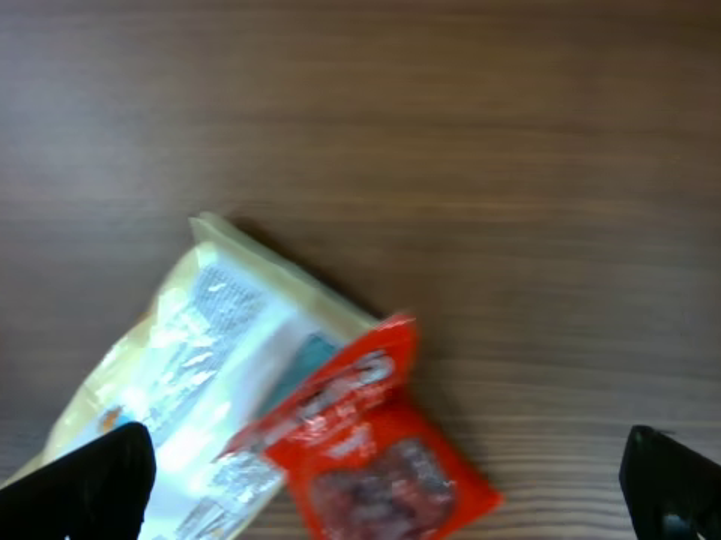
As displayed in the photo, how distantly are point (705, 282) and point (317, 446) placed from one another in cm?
24.3

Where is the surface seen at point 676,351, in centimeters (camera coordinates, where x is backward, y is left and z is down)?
(-28.1, -19.0, 4.9)

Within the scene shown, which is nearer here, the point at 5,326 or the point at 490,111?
the point at 490,111

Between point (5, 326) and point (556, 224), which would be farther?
point (5, 326)

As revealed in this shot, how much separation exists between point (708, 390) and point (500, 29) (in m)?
0.247

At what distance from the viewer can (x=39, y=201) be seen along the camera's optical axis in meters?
0.290

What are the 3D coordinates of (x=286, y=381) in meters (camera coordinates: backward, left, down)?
(-0.269, 0.040, 0.061)

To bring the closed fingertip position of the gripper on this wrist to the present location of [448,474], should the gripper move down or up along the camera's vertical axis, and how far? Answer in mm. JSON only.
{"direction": "down", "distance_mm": 80}

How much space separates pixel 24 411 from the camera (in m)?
0.306

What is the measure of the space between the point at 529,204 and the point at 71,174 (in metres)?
0.264

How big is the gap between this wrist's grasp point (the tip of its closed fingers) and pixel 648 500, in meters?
0.048

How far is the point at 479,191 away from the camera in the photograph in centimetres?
27.6

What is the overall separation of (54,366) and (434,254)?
238mm

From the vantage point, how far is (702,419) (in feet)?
0.936

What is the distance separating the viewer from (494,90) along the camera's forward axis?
0.269 metres

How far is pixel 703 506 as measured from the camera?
0.224 feet

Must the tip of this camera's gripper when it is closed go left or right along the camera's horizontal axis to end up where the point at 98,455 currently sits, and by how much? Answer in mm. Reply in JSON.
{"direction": "left", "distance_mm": 47}

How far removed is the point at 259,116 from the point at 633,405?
0.280 metres

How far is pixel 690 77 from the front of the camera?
0.860 ft

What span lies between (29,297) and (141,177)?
0.327 feet

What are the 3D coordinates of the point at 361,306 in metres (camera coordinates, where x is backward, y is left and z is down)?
(-0.287, -0.001, 0.022)

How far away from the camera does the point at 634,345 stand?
0.925 ft

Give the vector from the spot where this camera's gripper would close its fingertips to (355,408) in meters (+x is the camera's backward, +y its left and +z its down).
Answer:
(-0.157, 0.008, 0.037)

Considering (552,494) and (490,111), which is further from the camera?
(552,494)

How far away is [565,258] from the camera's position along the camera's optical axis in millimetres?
278
